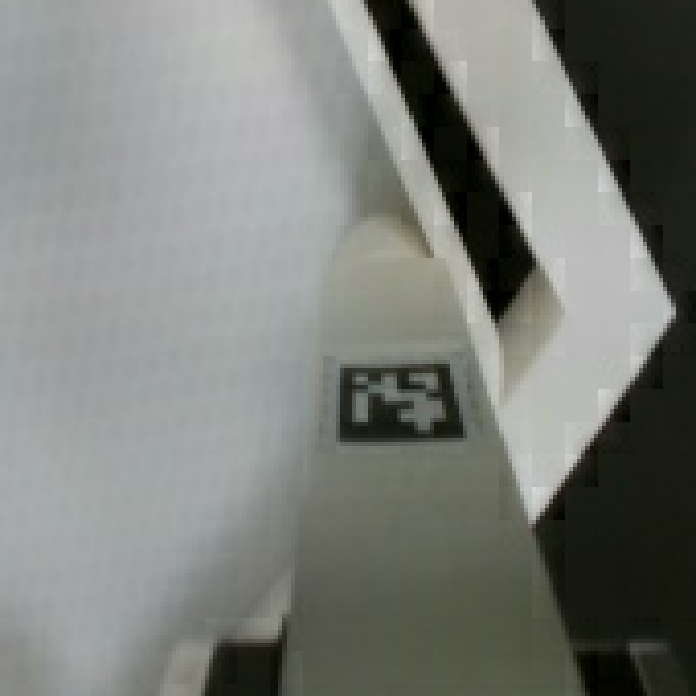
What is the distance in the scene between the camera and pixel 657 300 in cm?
16.0

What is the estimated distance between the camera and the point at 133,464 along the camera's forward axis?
0.647ft

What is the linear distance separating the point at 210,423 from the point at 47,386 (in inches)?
1.86

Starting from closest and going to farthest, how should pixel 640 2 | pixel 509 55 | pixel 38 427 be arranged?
pixel 509 55 → pixel 640 2 → pixel 38 427

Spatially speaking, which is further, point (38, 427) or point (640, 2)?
point (38, 427)

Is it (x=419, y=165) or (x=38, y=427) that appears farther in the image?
(x=38, y=427)

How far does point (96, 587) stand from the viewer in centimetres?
20.4

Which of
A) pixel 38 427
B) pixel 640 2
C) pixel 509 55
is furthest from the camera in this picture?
pixel 38 427

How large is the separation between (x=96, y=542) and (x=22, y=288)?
0.048 m

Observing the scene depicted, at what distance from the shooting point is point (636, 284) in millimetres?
159

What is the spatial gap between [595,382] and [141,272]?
0.126 meters

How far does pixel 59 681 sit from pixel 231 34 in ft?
0.418

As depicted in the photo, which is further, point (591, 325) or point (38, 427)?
point (38, 427)

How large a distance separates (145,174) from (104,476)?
54 millimetres

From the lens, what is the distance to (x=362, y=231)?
0.176 m

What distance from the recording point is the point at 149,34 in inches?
6.91

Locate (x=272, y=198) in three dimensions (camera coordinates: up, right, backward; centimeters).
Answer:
(2.4, -2.1, -18.3)

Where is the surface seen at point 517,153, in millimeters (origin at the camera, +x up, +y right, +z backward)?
(26, 41, -154)

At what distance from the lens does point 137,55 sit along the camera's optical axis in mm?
177

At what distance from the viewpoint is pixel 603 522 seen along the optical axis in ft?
0.654

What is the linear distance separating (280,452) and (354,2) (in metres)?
0.081

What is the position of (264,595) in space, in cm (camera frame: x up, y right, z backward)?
(-4.4, -2.6, -20.4)

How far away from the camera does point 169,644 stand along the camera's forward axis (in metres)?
0.207
